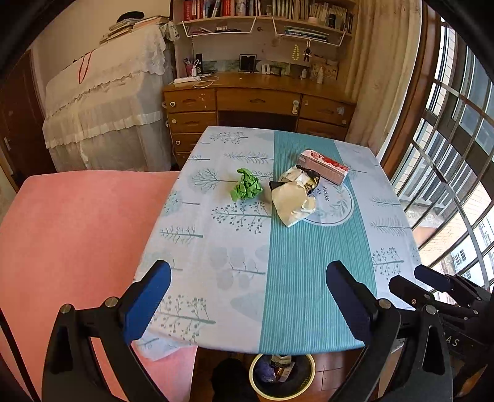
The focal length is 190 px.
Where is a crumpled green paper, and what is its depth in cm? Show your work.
Position in the image: (246, 185)
Edge pixels: (242, 167), (247, 199)
Apparent size = √((247 − 242)² + (199 − 167)²) = 32 px
True size ≈ 7.5 cm
Depth = focal length × true size ÷ apparent size = 190 × 7.5 ÷ 32 = 44.5 cm
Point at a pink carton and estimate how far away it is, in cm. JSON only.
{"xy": [324, 167], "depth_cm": 46.5}
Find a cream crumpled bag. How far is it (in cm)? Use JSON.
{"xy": [293, 198], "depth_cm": 36.1}
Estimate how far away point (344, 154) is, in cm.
57.8
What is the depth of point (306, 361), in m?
0.521
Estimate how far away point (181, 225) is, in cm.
37.8
